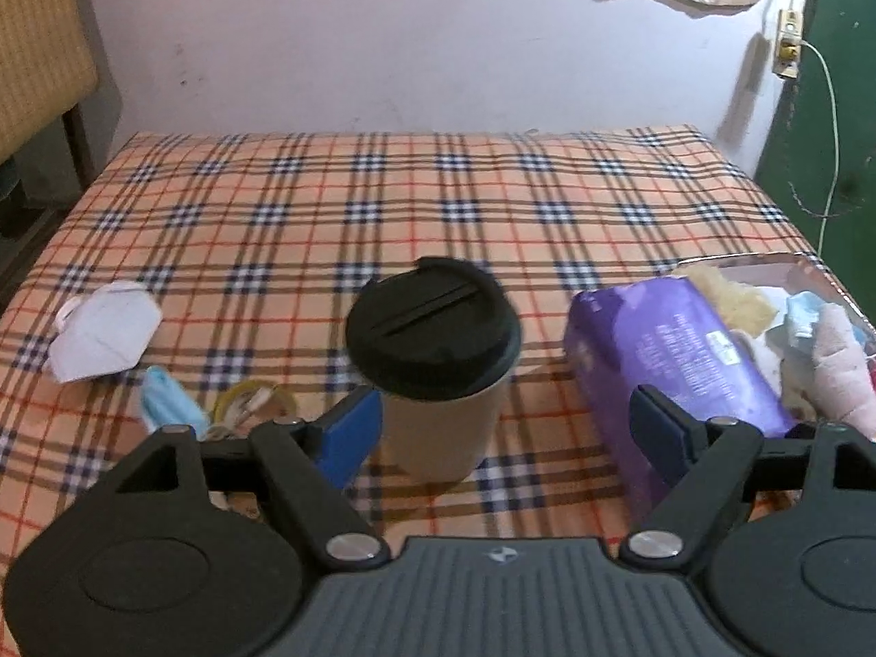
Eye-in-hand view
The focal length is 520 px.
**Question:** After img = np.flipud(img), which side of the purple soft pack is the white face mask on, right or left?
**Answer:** left

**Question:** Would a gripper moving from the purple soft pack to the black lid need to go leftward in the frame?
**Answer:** yes

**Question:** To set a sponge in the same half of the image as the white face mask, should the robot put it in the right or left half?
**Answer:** left

